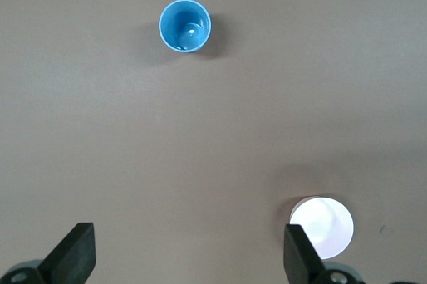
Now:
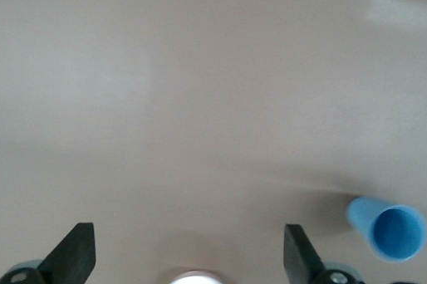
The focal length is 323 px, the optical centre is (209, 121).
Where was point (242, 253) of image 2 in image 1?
[345, 171]
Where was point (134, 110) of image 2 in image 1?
[216, 68]
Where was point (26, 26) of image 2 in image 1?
[98, 20]
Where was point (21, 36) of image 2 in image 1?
[96, 30]
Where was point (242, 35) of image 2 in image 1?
out of view
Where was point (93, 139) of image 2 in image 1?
[186, 104]
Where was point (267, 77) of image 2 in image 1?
[329, 5]
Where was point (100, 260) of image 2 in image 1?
[221, 210]
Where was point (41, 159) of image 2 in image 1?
[145, 135]
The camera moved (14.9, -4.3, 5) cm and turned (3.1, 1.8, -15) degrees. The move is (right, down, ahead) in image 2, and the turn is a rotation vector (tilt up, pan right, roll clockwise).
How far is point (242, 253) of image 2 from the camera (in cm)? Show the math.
Same point in image 1: (345, 171)
Lens distortion: small
With the camera's turn undone = (345, 171) rotated by (-3.1, -1.8, 15) degrees = (315, 221)
Disparity in x = 315 - 242 = 73 px
Pixels from centre = 315 - 209 = 106 px
Depth = (focal length × move right - pixels from centre × move ahead) / disparity = (323 × 14.9 - 106 × 5) / 73 = (4812.7 - 530) / 73 = 4282.7 / 73 = 58.7 cm
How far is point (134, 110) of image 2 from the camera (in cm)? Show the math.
Same point in image 1: (216, 68)
Lens distortion: small
With the camera's turn undone = (216, 68) rotated by (-3.1, -1.8, 15) degrees = (217, 88)
Disparity in x = 217 - 134 = 83 px
Pixels from centre = 217 - 209 = 8 px
Depth = (focal length × move right - pixels from centre × move ahead) / disparity = (323 × 14.9 - 8 × 5) / 83 = (4812.7 - 40) / 83 = 4772.7 / 83 = 57.5 cm
